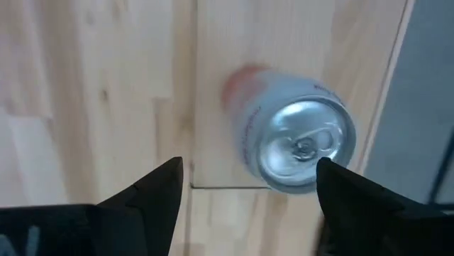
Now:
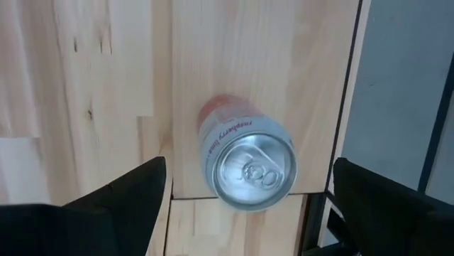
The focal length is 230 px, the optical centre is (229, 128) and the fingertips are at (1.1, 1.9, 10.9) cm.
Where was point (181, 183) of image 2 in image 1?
[201, 171]
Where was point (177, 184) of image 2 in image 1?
[197, 171]
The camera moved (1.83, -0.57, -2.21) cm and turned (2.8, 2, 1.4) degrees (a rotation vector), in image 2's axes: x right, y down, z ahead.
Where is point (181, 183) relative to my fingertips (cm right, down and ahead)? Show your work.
Same point in image 1: (201, 171)
Lens distortion: small
With the camera's turn undone = (201, 171) rotated by (-2.8, -2, -1.4) degrees = (194, 184)
Parallax in x = 194 - 181 = 13 px
Pixels from centre = 194 - 229 = -35 px
Depth = (focal length * move right - pixels from centre * move ahead) / parallax = (230 * 1.83 - (-35) * (-2.21)) / 13 = (420.9 - 77.35) / 13 = 343.55 / 13 = 26.4 cm
Right of the camera = (x - centre x) * depth / focal length = (181 - 229) * 26.4 / 230 = -5.5 cm
Down from the camera = (y - centre y) * depth / focal length = (183 - 128) * 26.4 / 230 = 6.3 cm
Offset = (right, down, depth) - fingertips = (-5.5, 6.3, 26.4) - (1.1, 1.9, 10.9) = (-6.6, 4.4, 15.5) cm
Is that point where the fingertips would close? no
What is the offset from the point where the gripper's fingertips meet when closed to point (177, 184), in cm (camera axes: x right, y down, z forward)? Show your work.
Same point in image 1: (197, 171)
Lens distortion: small
With the camera's turn undone = (197, 171) rotated by (-2.8, -2, -1.4) degrees = (190, 184)
Parallax in x = 190 - 177 = 13 px
Pixels from centre = 190 - 229 = -39 px
Depth = (focal length * move right - pixels from centre * move ahead) / parallax = (230 * 1.83 - (-39) * (-2.21)) / 13 = (420.9 - 86.19) / 13 = 334.71 / 13 = 25.7 cm
Right of the camera = (x - centre x) * depth / focal length = (177 - 229) * 25.7 / 230 = -5.8 cm
Down from the camera = (y - centre y) * depth / focal length = (184 - 128) * 25.7 / 230 = 6.3 cm
Offset = (right, down, depth) - fingertips = (-5.8, 6.3, 25.7) - (1.1, 1.9, 10.9) = (-6.9, 4.4, 14.8) cm
Is that point where the fingertips would close? no
